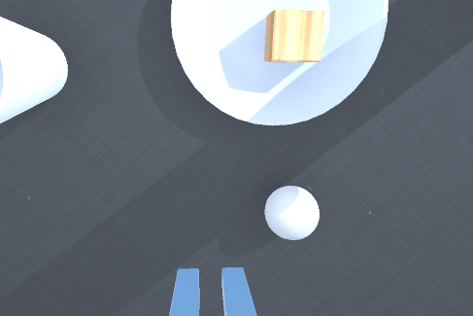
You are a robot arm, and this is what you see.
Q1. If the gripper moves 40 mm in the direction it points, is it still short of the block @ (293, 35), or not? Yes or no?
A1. Yes

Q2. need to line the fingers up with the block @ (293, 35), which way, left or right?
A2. The block @ (293, 35) lies to the gripper's right.

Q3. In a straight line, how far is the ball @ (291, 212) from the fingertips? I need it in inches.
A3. Measured at the fingertips, my distance to the ball @ (291, 212) is 4.5 in.

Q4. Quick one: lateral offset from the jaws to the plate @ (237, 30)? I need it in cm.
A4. The off-center distance of the plate @ (237, 30) from the gripper centerline is 2.4 cm to the right.

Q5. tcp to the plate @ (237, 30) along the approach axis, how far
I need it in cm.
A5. The axial distance from the jaws to the plate @ (237, 30) is 12.9 cm.

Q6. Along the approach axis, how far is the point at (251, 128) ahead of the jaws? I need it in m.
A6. The forward distance from the fingertips along the approach axis to the point at (251, 128) is 0.134 m.

